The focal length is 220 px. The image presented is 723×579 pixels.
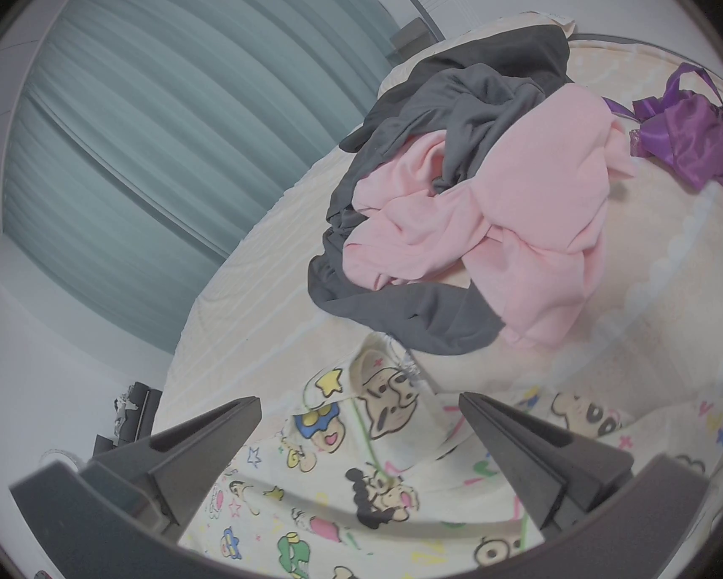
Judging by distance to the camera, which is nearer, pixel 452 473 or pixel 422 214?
pixel 452 473

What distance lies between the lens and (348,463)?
0.12 metres

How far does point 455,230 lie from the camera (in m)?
0.13

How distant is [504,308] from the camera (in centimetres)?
10.1

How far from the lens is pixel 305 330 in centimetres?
25.4

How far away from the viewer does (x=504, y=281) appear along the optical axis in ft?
0.33

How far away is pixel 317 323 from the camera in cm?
24.6

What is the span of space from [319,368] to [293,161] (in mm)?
1233

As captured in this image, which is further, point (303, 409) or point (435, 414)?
point (303, 409)

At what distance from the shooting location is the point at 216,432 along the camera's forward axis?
0.185ft

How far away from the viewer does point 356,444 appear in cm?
12.6

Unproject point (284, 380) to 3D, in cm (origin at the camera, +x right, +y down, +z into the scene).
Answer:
(-8.8, 10.4, 22.9)

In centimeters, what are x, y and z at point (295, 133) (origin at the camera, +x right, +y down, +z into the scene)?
(-34.8, -84.1, 99.0)

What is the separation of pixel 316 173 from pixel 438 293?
0.73m

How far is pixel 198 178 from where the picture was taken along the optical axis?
3.248 feet

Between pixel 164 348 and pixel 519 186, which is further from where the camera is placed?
pixel 164 348

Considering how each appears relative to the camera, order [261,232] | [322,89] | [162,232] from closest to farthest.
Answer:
[261,232] < [322,89] < [162,232]

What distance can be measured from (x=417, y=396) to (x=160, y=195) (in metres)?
1.65

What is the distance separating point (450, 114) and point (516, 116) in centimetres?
4.6

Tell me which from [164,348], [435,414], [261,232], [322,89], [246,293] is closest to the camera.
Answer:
[435,414]

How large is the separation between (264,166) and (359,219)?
1157mm

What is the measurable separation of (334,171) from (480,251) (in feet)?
1.81

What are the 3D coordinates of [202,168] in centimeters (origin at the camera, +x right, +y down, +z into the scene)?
(-90.0, -69.4, 96.6)
